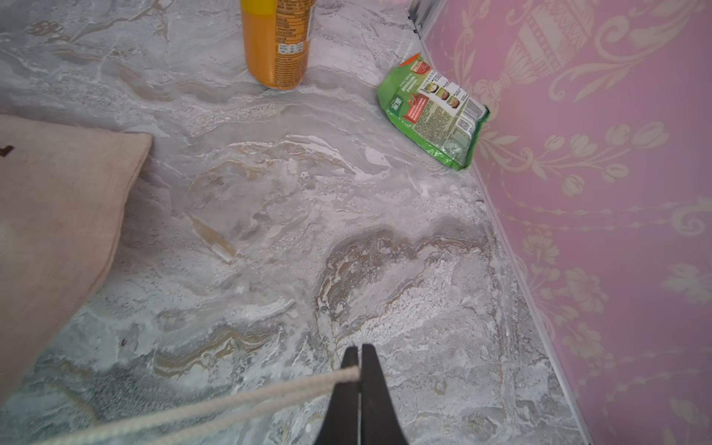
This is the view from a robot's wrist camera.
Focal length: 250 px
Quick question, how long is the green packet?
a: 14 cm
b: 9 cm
a
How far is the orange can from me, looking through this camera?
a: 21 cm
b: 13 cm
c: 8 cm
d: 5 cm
a
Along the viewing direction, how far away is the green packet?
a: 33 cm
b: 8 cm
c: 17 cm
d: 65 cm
a
